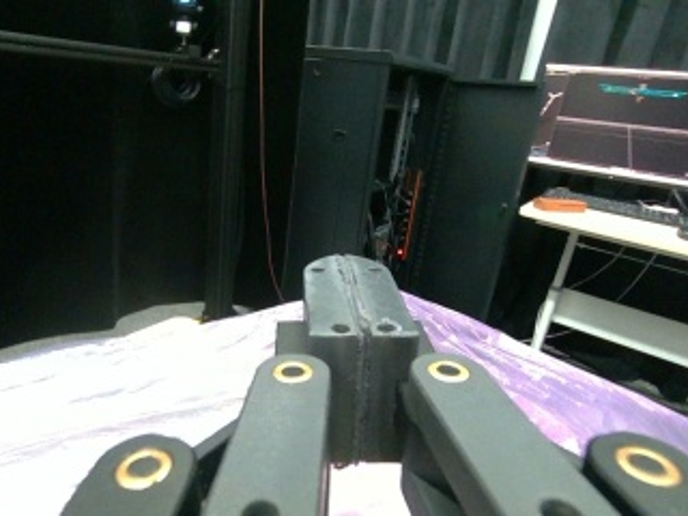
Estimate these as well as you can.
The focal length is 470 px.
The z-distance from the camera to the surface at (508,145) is 5.5 ft.
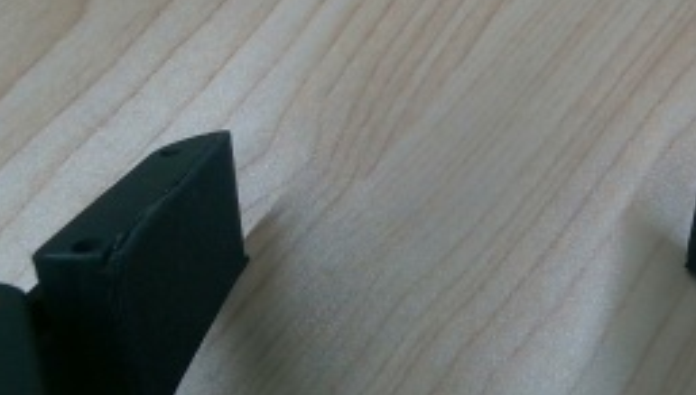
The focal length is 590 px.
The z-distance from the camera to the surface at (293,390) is 0.3 ft.
